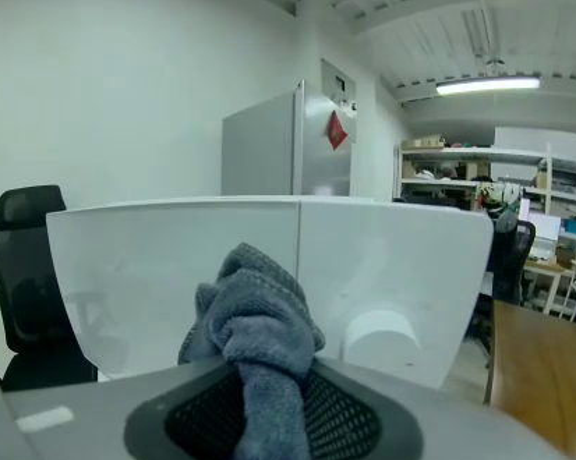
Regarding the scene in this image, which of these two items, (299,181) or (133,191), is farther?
(133,191)

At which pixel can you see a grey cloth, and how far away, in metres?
(253, 315), 0.089 metres

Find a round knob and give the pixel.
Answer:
[387,342]

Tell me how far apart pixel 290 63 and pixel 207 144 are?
1.023 metres

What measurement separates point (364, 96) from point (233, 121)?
1.462m

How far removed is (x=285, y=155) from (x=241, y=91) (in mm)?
782

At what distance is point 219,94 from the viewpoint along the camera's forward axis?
1.158 metres

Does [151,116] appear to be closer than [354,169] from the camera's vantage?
Yes

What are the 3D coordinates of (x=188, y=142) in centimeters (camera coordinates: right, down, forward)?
(-55.1, -50.2, 108.7)

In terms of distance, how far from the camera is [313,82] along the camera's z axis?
1.419 m

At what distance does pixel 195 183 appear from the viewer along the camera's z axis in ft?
3.754

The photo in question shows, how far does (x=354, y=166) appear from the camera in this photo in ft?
5.892

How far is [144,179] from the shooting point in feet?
3.128

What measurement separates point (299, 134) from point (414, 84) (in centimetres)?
314.3

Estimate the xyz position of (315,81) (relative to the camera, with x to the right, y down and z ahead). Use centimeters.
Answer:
(21.1, -110.2, 140.4)

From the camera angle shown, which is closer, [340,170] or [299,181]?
[299,181]

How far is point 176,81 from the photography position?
97.8 cm

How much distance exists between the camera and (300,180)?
820 millimetres

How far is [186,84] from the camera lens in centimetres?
101.7
